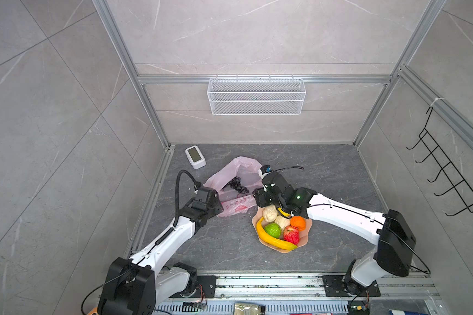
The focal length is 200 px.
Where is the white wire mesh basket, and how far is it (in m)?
(223, 99), 0.901 m
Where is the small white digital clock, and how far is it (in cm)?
(194, 154), 112.5 cm
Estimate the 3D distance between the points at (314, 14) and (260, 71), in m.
0.296
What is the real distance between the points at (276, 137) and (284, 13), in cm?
63.2
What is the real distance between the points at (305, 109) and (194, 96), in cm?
58.8
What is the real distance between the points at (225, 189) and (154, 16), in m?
0.779
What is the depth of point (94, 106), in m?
0.710
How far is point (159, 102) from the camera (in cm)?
105.4
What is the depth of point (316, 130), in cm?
119.6
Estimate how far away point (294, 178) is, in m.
1.075
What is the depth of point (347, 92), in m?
1.011
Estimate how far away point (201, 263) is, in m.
0.808
